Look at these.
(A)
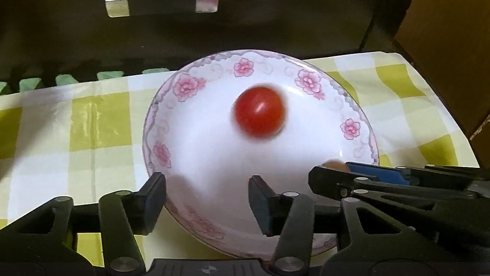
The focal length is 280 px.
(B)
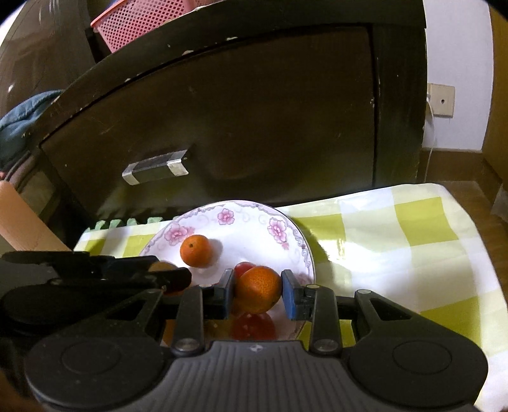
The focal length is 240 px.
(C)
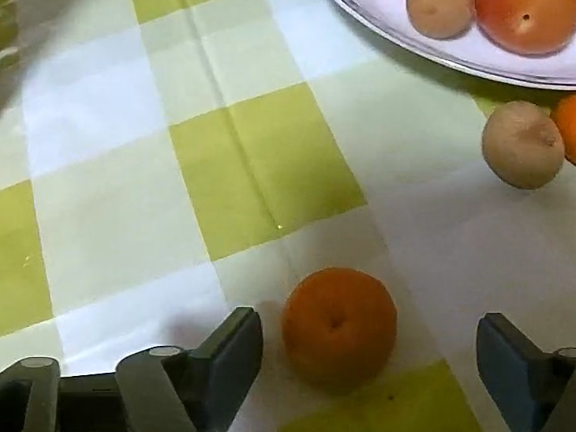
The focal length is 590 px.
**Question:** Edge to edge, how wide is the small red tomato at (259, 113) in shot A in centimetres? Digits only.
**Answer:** 4.5

